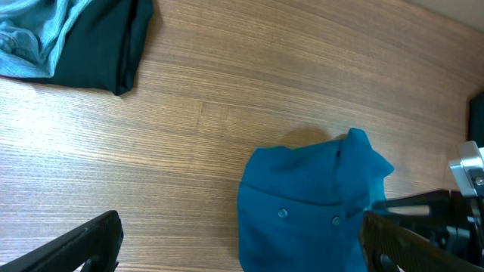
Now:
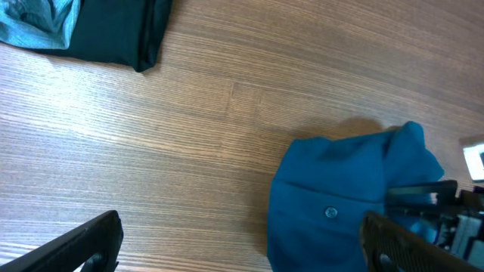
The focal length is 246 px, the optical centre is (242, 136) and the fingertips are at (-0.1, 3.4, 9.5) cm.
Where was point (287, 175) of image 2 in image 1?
[251, 181]
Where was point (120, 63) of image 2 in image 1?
[100, 88]
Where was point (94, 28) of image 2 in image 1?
[76, 59]
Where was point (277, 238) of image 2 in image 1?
[247, 240]
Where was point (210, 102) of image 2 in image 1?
[182, 119]
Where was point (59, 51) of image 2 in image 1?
[44, 79]
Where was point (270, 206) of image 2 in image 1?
[239, 210]
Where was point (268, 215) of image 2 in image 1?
[238, 219]
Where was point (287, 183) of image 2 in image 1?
[253, 187]
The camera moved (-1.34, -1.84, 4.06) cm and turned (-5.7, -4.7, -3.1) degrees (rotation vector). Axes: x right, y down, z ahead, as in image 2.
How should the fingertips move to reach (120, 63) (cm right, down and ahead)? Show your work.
Match in image 1: (100, 88)
Lens distortion: small
With the camera's turn undone = (100, 88) rotated by (5.7, 4.7, 3.1) degrees = (126, 58)
Shift in x = 126 − 120 = 6 px, too small to triangulate
Estimated depth ≈ 25.7 cm
Right of the camera = (x − centre x) × depth / focal length = (120 − 242) × 25.7 / 246 = -12.7 cm
Down from the camera = (y − centre y) × depth / focal length = (63 − 136) × 25.7 / 246 = -7.6 cm
Offset = (right, down, depth) − fingertips = (-12.7, -7.6, 25.7) − (-0.1, 3.4, 9.5) = (-12.6, -11.0, 16.2) cm
Between the fingers? no
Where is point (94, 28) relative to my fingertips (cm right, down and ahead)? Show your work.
Match in image 1: (76, 59)
Lens distortion: small
With the camera's turn undone = (76, 59) rotated by (5.7, 4.7, 3.1) degrees = (103, 27)
Shift in x = 103 − 94 = 9 px, too small to triangulate
Estimated depth ≈ 23.4 cm
Right of the camera ≈ -14.3 cm
Down from the camera ≈ -10.4 cm
Offset = (right, down, depth) − fingertips = (-14.3, -10.4, 23.4) − (-0.1, 3.4, 9.5) = (-14.2, -13.8, 13.9) cm
Between the fingers? no
